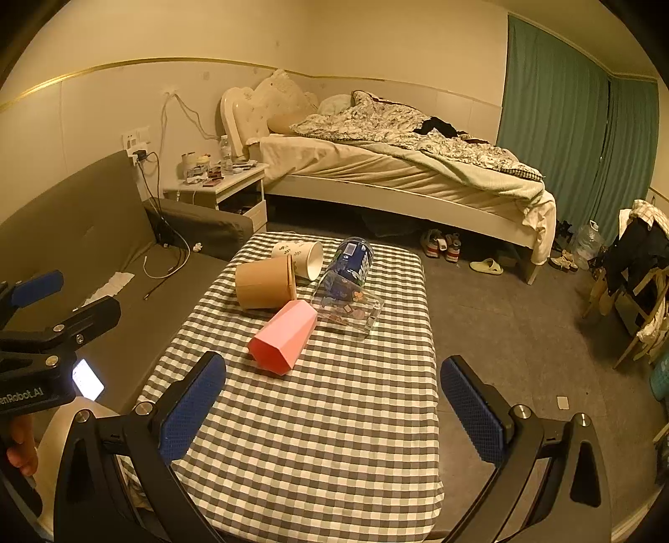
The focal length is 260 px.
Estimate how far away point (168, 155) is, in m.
1.02
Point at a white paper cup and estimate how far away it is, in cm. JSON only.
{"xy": [307, 253], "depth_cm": 44.2}
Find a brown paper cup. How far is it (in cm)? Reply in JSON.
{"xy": [263, 283], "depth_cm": 37.0}
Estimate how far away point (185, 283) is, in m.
0.75
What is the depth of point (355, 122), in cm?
146.3
